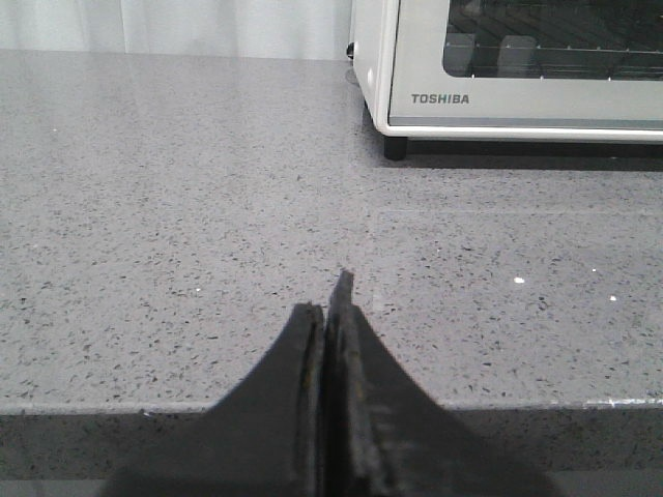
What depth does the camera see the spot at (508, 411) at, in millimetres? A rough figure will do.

189 millimeters

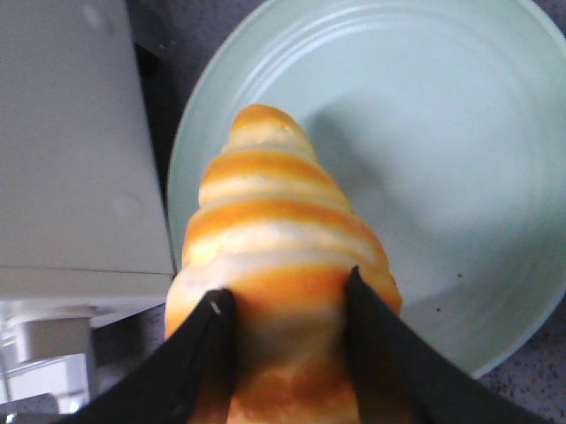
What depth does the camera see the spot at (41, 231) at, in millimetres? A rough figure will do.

175 millimeters

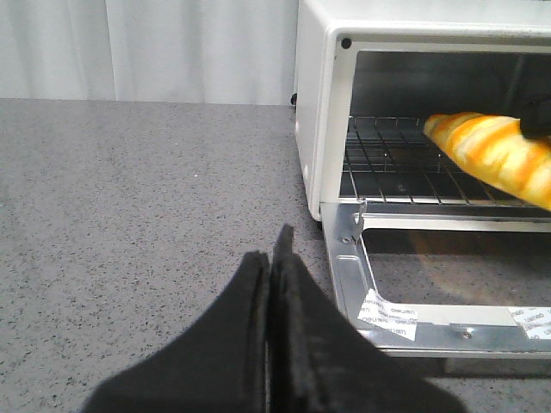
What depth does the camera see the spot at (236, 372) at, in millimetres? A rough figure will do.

61 millimeters

